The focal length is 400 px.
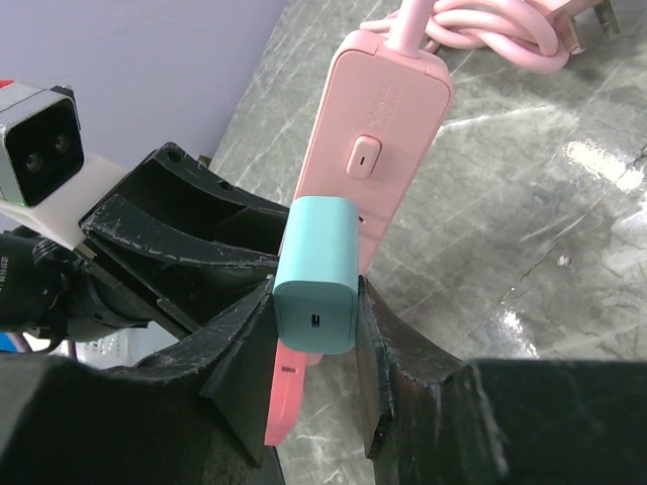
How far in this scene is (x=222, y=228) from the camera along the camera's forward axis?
23.4 centimetres

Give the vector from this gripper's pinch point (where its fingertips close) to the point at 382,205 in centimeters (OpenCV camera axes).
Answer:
(2.7, -3.3, 1.9)

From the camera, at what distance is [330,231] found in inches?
5.36

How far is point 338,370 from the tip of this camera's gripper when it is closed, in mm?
154

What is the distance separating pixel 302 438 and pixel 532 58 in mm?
284

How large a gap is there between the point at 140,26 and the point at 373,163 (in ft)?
1.78

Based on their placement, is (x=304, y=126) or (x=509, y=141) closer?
(x=509, y=141)

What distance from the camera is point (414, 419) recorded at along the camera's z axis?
5.3cm

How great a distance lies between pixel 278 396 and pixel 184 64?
1.807ft

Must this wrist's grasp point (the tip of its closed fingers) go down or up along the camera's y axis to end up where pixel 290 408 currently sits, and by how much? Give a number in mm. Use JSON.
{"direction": "down", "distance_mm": 64}

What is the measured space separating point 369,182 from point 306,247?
4.6cm

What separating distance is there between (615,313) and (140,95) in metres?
0.64

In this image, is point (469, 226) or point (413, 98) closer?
point (413, 98)

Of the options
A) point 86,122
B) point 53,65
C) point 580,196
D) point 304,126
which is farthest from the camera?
point 86,122

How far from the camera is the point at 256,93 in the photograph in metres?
0.55

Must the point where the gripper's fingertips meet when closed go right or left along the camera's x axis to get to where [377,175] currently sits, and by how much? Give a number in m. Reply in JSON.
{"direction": "right", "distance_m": 0.024}

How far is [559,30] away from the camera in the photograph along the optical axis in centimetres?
18.5

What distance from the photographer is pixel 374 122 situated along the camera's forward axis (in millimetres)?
146

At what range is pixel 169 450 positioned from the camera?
0.06 m

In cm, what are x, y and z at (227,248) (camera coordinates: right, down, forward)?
(-5.1, 0.4, 19.6)

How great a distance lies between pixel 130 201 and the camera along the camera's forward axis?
0.20m

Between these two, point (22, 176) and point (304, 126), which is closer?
point (22, 176)

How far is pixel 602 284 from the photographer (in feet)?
0.54

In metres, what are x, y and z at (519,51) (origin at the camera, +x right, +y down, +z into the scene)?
(0.087, -0.088, 0.183)

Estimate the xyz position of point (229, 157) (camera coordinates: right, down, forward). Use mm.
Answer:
(-145, -120, 572)

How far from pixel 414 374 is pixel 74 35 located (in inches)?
25.46

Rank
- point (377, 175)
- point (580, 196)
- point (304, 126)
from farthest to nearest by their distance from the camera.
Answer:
point (304, 126) > point (580, 196) > point (377, 175)
